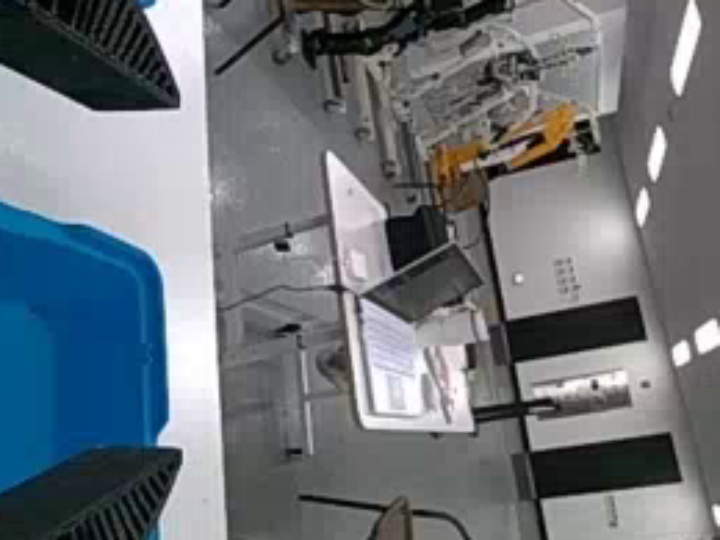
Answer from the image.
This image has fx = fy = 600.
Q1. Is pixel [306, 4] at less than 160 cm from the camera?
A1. no

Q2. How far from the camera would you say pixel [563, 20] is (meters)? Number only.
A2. 5.773

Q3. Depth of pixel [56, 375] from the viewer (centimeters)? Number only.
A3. 42.4

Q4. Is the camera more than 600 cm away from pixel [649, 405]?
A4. yes

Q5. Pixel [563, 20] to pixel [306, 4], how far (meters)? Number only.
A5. 4.486

